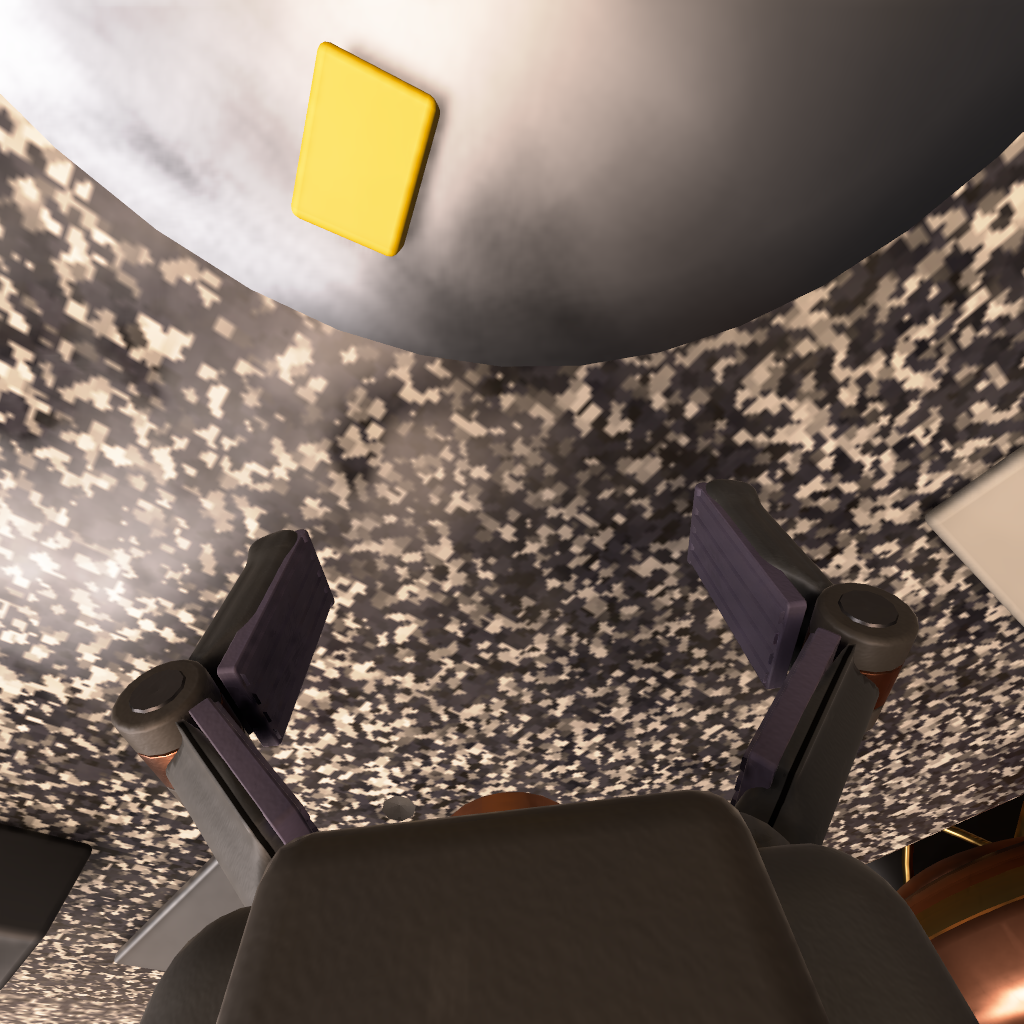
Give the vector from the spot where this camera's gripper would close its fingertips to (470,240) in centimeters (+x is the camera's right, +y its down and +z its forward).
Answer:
(-0.4, -4.3, -7.0)

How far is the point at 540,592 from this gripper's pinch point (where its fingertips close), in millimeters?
54

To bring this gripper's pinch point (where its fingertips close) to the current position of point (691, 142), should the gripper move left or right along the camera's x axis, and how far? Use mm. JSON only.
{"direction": "right", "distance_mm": 23}

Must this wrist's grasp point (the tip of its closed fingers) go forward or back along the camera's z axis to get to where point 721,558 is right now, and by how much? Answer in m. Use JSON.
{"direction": "back", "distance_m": 0.019}

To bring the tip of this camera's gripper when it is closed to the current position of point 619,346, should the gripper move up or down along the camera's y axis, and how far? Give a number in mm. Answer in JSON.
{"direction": "up", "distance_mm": 33}

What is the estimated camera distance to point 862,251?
0.07m

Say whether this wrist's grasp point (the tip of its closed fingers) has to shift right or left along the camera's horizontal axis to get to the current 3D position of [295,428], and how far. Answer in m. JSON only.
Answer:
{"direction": "left", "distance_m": 0.059}

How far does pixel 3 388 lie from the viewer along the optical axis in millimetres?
135

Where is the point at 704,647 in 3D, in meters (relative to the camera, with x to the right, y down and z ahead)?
(0.076, 0.054, 0.206)

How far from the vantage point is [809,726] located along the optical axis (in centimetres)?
7.3

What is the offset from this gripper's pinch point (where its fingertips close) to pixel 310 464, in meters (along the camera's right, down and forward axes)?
(-0.057, -0.022, 0.016)

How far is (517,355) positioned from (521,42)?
0.04 meters

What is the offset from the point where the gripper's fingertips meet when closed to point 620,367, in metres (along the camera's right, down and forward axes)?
(0.031, -0.047, 0.005)

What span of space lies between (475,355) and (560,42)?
3.7cm

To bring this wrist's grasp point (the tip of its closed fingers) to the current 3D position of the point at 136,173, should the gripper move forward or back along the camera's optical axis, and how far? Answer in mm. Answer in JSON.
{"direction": "back", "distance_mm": 74}

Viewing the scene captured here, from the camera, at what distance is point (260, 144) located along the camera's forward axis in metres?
0.06

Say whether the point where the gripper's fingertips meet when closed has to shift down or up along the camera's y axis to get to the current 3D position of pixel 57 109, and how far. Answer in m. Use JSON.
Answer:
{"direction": "up", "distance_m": 0.054}

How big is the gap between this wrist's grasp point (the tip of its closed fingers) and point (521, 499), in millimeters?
30

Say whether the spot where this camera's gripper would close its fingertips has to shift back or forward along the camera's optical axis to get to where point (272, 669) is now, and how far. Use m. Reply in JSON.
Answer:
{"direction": "back", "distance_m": 0.032}

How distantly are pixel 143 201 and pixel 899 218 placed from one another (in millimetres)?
99
